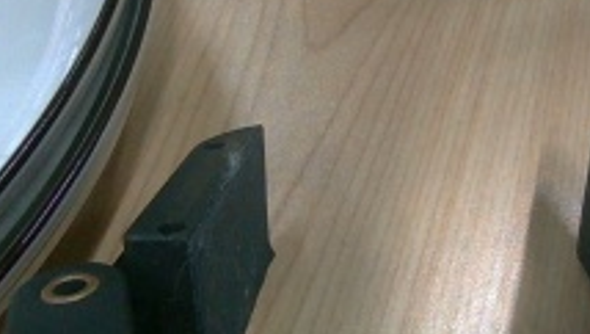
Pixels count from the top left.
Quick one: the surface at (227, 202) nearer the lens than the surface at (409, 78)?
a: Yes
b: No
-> a
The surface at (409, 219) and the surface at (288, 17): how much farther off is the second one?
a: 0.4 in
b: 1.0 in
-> b
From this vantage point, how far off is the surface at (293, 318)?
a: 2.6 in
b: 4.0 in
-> b
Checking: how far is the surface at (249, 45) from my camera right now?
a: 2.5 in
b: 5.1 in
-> b
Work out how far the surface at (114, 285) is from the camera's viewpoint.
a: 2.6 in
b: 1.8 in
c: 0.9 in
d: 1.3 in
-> a
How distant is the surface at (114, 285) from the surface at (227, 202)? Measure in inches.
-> 0.7 in
